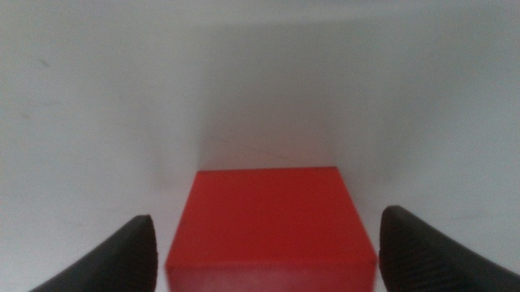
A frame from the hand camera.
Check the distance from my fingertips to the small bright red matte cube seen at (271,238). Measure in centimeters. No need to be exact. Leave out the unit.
1
